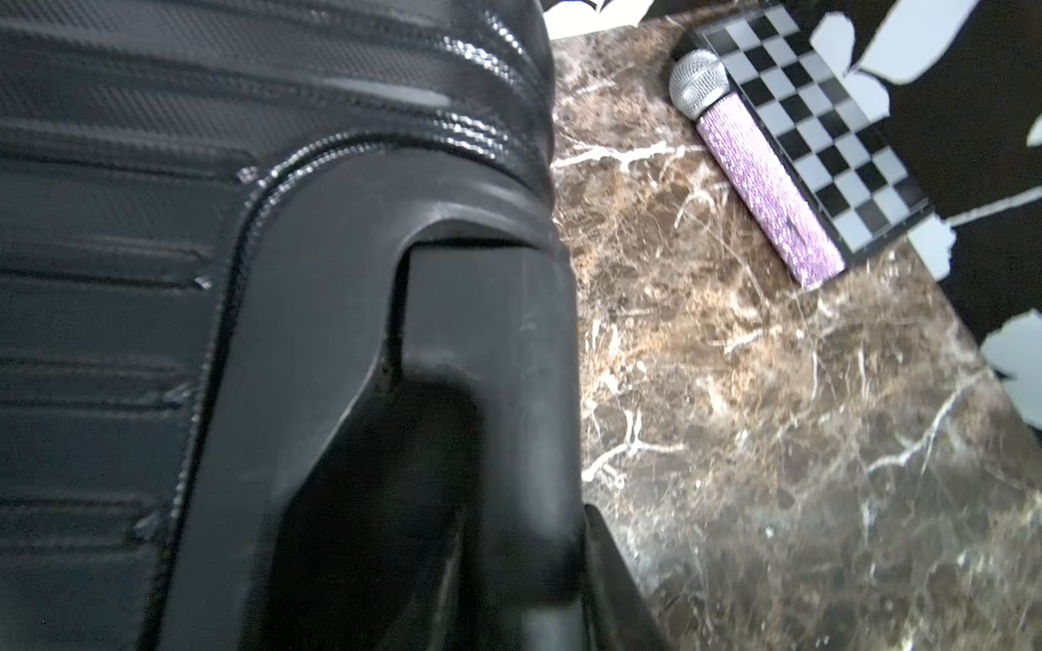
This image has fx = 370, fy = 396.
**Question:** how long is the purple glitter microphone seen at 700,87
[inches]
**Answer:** Around 9.6 inches

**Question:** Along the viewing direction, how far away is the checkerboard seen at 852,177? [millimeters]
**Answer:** Around 365 millimeters

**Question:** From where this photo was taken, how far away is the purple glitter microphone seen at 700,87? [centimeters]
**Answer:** Around 35.7 centimeters

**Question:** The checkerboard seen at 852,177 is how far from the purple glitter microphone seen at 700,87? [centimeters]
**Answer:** Around 17.6 centimeters

